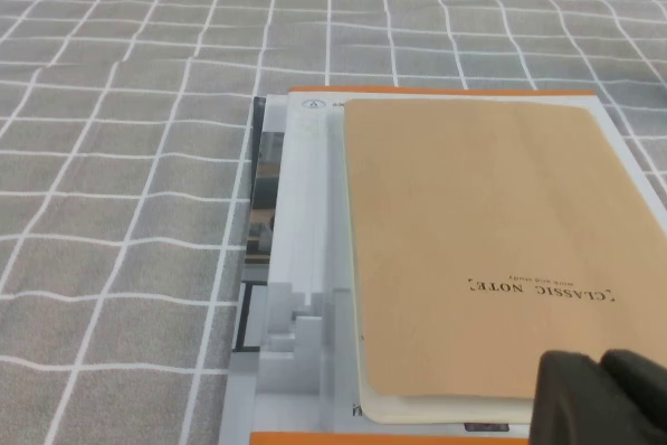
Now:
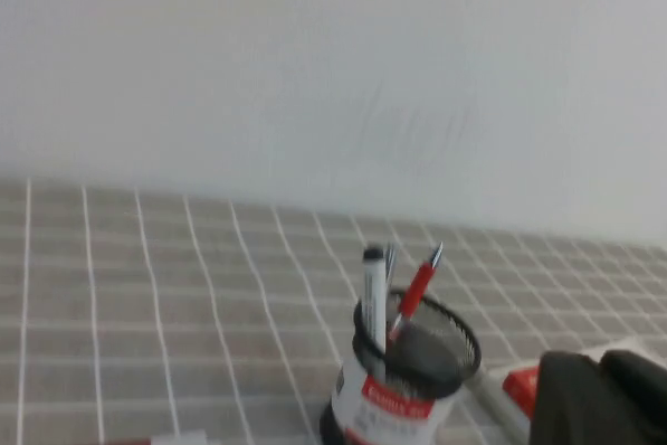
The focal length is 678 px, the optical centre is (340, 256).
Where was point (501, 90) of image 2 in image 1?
out of view
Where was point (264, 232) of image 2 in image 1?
out of view
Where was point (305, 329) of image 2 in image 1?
[665, 38]
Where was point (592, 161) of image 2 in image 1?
out of view
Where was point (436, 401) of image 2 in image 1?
out of view
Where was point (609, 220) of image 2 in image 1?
out of view
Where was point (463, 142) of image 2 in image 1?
out of view
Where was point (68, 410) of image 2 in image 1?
[437, 81]
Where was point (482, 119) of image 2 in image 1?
out of view
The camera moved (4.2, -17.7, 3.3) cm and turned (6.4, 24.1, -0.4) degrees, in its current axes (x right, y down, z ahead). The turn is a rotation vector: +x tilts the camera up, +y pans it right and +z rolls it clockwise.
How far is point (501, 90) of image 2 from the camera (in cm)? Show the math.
In image 1: out of view, so can't triangulate
Estimated depth ≈ 80.1 cm
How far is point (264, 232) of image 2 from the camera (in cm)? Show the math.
In image 1: out of view, so can't triangulate
Estimated depth ≈ 73.9 cm
